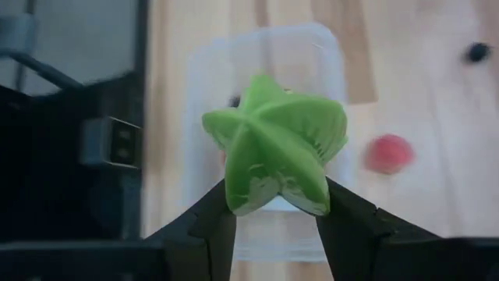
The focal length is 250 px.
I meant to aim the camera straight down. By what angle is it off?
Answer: 18 degrees
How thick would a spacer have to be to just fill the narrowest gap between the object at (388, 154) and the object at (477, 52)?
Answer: 89 millimeters
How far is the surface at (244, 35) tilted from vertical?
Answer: 90 degrees
